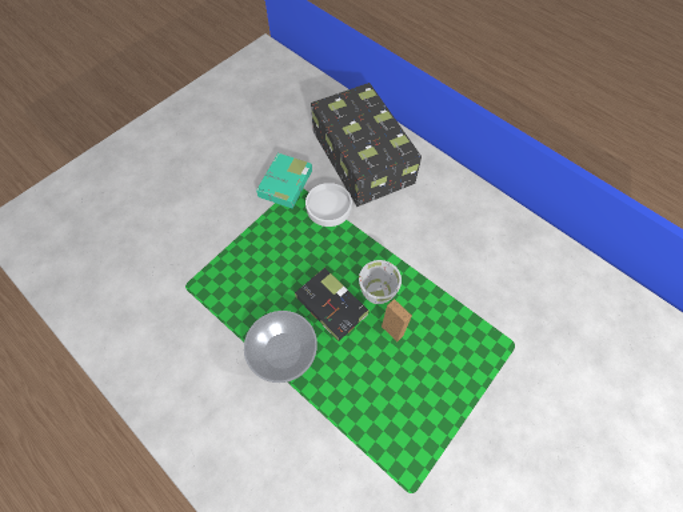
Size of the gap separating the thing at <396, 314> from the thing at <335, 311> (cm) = 3.7 cm
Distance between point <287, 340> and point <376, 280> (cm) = 22.3 cm
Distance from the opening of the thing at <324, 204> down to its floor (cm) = 1.7 cm
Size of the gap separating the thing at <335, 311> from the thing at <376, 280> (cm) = 1.4 cm
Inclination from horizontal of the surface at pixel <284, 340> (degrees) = 1°
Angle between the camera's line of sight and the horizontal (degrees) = 63°
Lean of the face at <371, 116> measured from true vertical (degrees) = 90°
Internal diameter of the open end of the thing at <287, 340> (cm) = 13.2 cm
